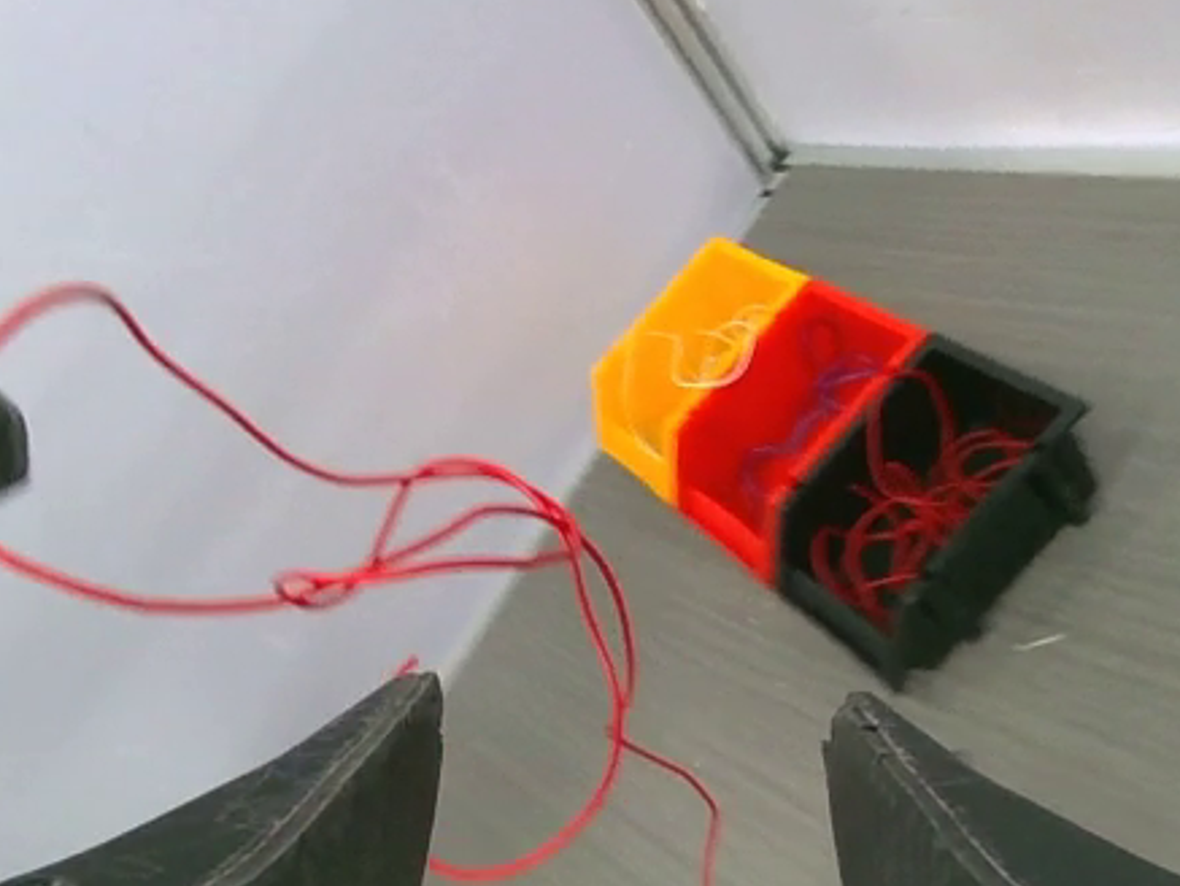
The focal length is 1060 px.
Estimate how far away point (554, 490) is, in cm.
92.1
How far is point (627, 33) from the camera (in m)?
0.858
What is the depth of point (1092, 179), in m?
0.723
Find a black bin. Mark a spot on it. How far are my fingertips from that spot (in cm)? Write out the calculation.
Where the fingertips would meet: pixel (629, 710), depth: about 14.9 cm
Black bin: pixel (949, 571), depth: about 55.6 cm
Forward = object depth - fingertip depth = 55.6 - 14.9 = 40.7 cm
Right of the fingertips: about 16.0 cm
Down from the fingertips: about -2.4 cm
Total distance = sqrt(forward^2 + right^2 + down^2) = sqrt(40.7^2 + 16.0^2 + (-2.4)^2) = 43.8 cm
